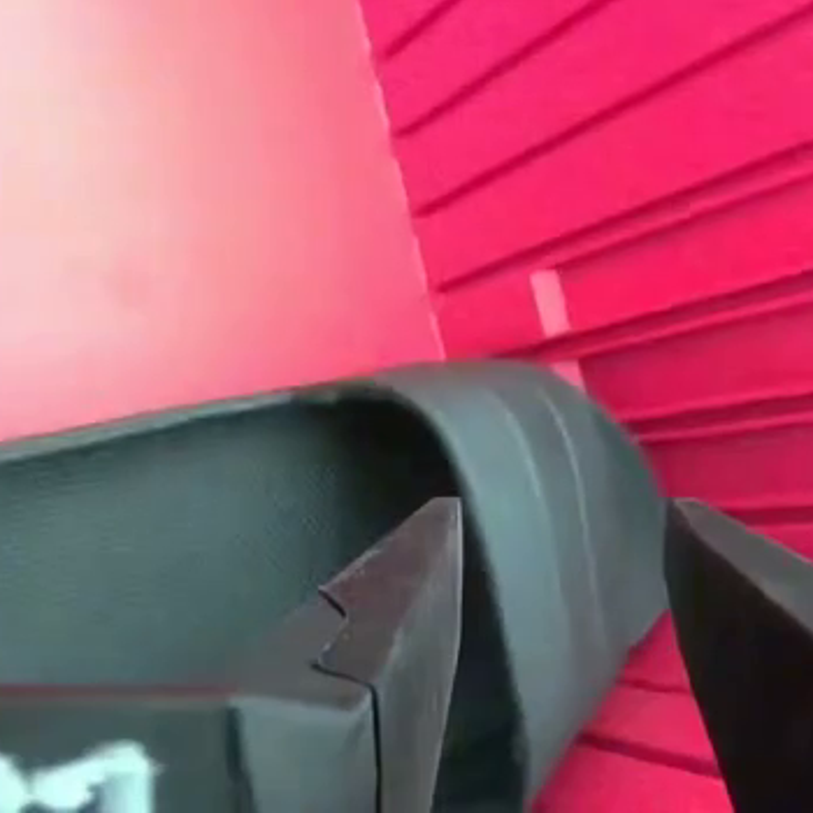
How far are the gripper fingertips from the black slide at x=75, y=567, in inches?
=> approx 4.0 inches
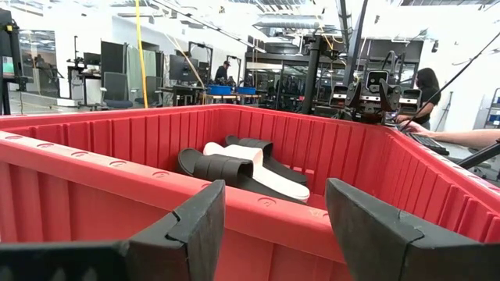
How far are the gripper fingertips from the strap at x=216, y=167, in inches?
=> approx 12.1 inches
